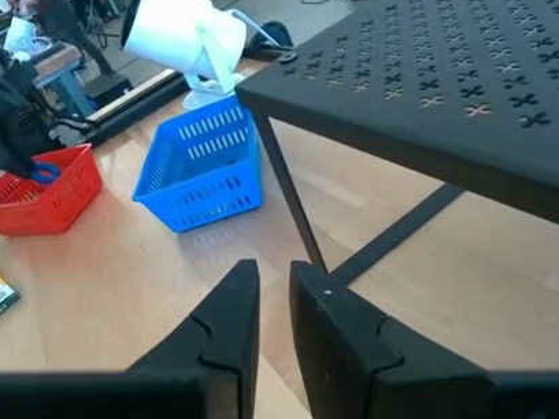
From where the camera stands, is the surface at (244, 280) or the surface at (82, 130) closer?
surface at (244, 280)
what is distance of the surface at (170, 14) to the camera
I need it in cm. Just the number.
53.8
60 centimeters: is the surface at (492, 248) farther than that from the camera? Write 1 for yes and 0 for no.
0
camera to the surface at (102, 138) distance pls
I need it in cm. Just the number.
69.0
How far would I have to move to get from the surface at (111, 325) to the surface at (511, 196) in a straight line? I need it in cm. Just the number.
32.0
